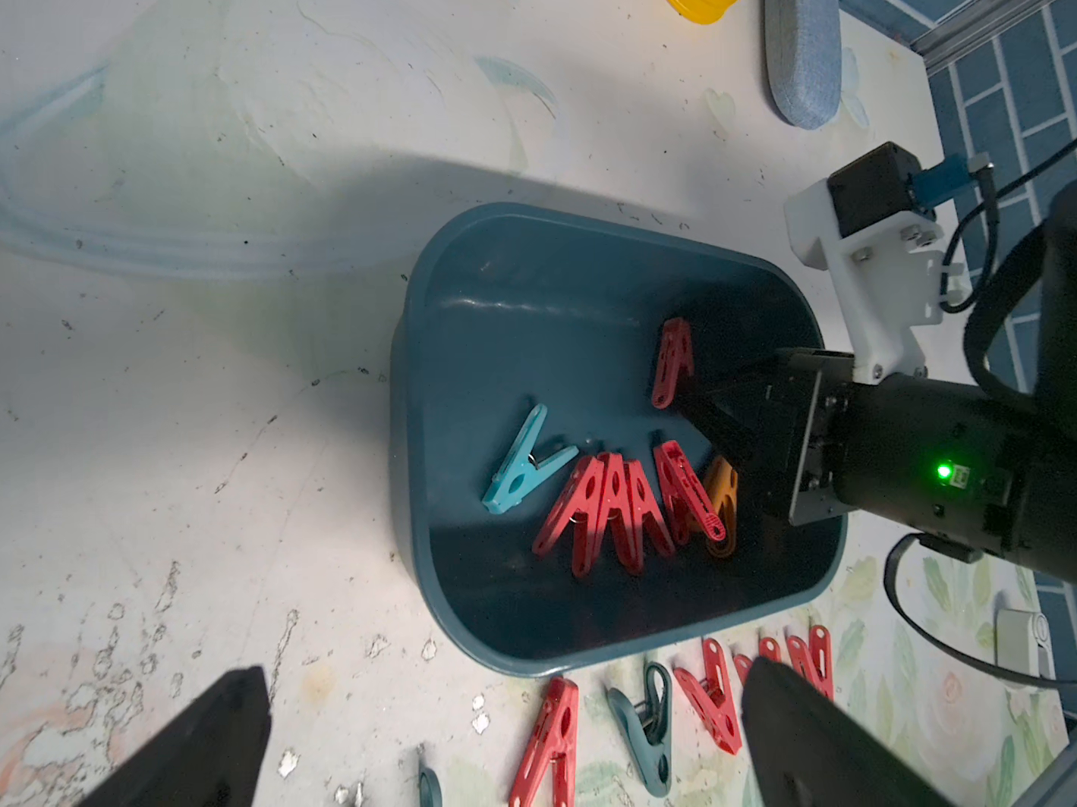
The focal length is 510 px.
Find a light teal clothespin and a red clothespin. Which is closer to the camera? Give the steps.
Light teal clothespin: pixel (522, 466), depth ≈ 24.4 cm
Red clothespin: pixel (672, 363), depth ≈ 29.5 cm
Compare the depths: 24.4 < 29.5
Closer: light teal clothespin
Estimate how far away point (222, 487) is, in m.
0.198
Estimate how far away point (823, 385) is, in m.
0.213
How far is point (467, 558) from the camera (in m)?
0.236
